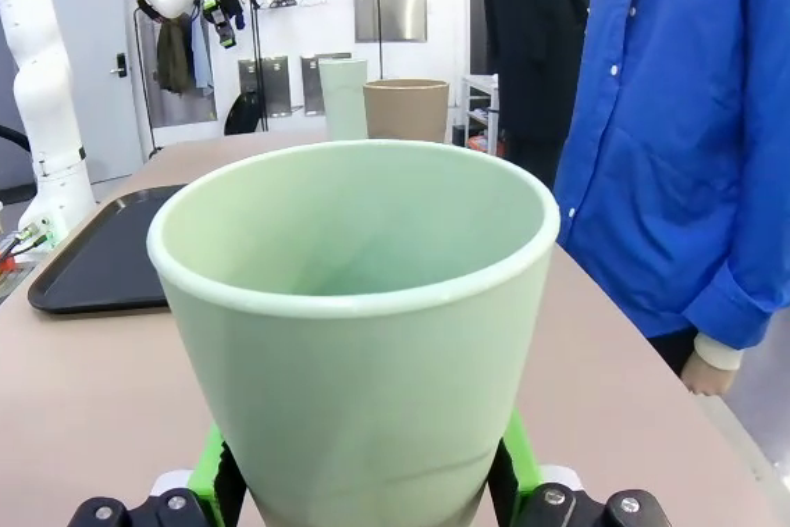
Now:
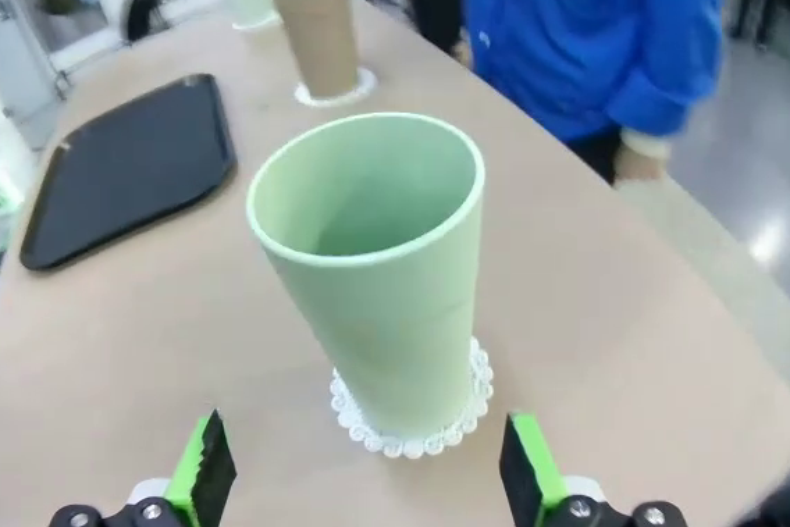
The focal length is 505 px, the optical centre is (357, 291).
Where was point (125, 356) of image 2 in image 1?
[82, 431]
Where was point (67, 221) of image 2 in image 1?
[90, 274]
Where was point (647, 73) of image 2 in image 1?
[734, 270]
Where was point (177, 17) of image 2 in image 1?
[280, 130]
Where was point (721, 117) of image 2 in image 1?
[783, 339]
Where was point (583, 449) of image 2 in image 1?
out of view
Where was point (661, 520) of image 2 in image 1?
on the gripper
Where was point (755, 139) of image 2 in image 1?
out of view
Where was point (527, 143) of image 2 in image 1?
[599, 326]
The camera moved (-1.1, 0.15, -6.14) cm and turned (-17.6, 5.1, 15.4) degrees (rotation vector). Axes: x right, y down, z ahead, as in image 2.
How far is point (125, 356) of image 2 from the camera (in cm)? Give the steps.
Same point in image 1: (82, 431)
Lens distortion: too large to triangulate
Depth by eye ~ 35.8 cm
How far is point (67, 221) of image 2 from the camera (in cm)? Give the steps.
Same point in image 1: (90, 274)
Lens distortion: too large to triangulate
Depth by eye ~ 50.1 cm
